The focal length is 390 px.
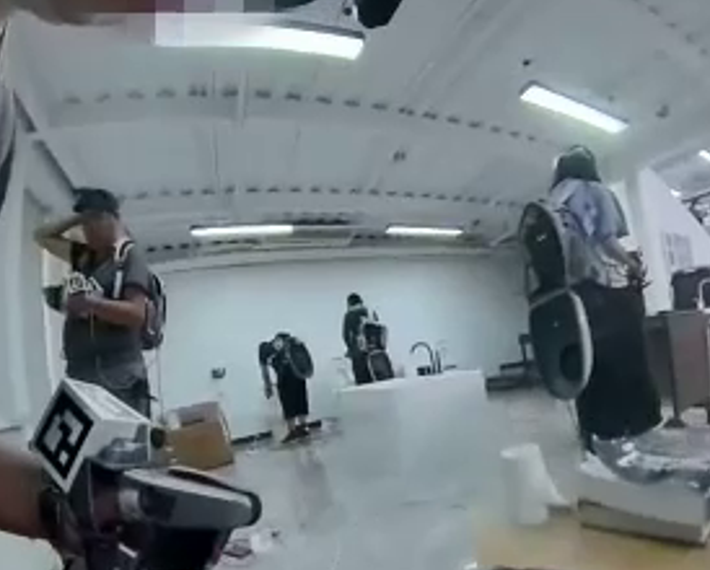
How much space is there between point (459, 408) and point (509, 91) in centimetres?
272.5

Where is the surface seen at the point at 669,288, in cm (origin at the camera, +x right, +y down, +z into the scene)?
(357.3, -12.3, 358.3)

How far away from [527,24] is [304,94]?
1769 millimetres

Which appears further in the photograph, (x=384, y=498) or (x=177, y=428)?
(x=177, y=428)

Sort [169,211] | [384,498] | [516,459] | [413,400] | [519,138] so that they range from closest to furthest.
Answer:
[516,459] → [384,498] → [413,400] → [519,138] → [169,211]

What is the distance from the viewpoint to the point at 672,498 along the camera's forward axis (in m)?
0.250

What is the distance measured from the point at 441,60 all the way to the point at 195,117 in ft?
6.183

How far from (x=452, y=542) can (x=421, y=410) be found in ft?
4.015

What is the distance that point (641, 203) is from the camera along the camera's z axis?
12.407 feet

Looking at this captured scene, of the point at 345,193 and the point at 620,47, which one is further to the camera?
the point at 345,193

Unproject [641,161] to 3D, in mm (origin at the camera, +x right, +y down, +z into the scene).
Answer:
(3092, -1615, 3695)

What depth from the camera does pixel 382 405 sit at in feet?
8.287

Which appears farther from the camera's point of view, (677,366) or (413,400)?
(413,400)

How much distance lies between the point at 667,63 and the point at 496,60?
1449mm

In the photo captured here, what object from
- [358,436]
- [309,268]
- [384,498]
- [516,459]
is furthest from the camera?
[309,268]

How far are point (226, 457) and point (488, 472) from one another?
10.659 ft

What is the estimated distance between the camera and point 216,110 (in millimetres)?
3222

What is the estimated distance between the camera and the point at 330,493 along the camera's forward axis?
2.288 meters

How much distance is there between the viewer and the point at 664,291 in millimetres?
3577

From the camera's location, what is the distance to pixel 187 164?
4121 mm

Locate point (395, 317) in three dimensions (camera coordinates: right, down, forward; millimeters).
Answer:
(503, 411, 5161)

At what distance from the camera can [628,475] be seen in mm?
317

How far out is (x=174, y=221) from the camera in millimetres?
4966
